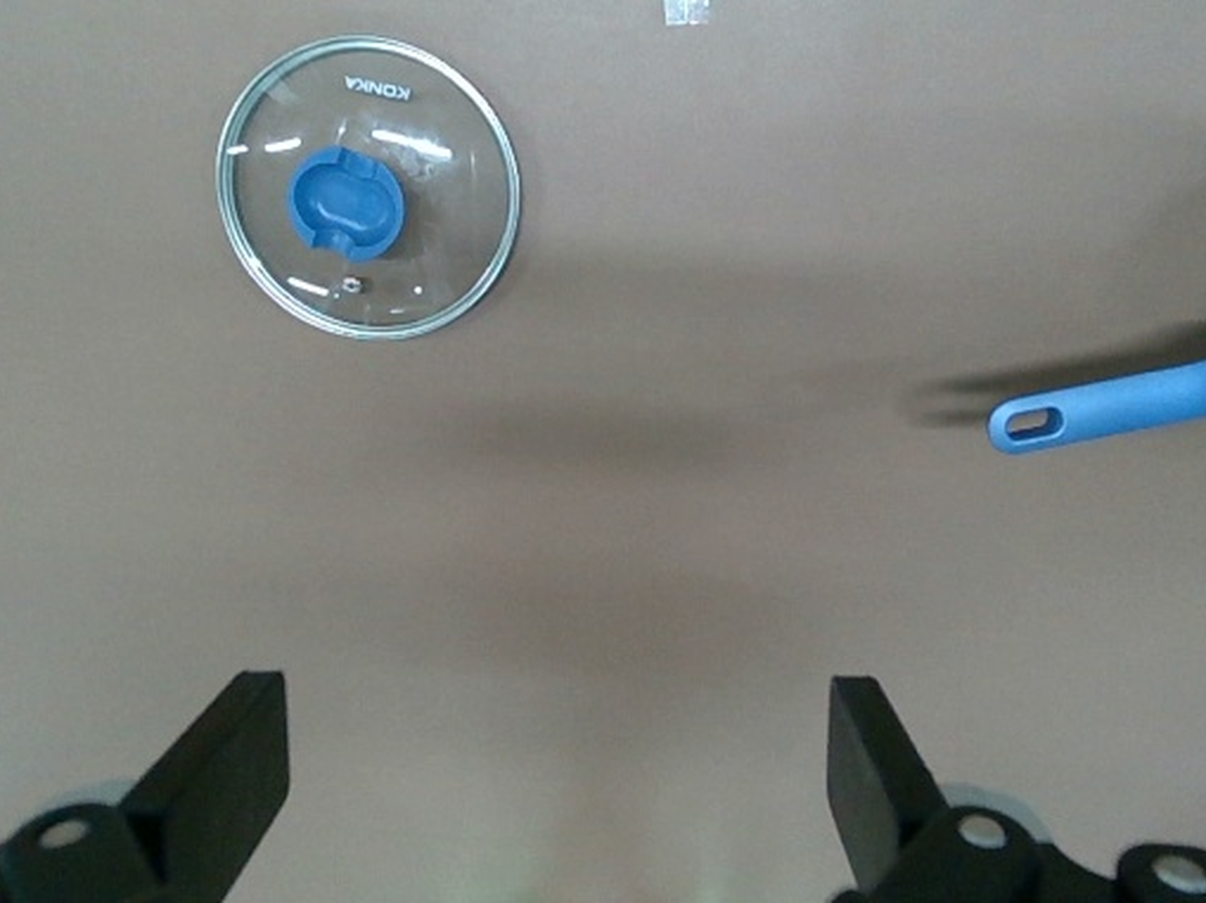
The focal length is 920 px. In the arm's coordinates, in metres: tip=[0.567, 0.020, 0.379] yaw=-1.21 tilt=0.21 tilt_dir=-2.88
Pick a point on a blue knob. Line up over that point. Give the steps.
Blue knob: at (342, 193)
Going straight down, the gripper lands at: (616, 255)
Gap right in the image ≈ -0.146 m
Gap up in the image ≈ 0.043 m
Image right, in the arm's axes = (cos(yaw), sin(yaw)) = (cos(-1.21), sin(-1.21)) = (0.353, -0.936)
Image up, in the arm's axes = (-sin(yaw), cos(yaw)) = (0.936, 0.353)
Move = gap right × image right + gap up × image up = -0.146 × (0.353, -0.936) + 0.043 × (0.936, 0.353) = (-0.011, 0.152) m
Target = tip + move = (0.567, 0.020) + (-0.011, 0.152) = (0.556, 0.172) m
Distance to move = √((-0.011)² + 0.152²) = 0.152 m
Lined up already (within 0.02 m)? 0.152 ≥ 0.02, so no
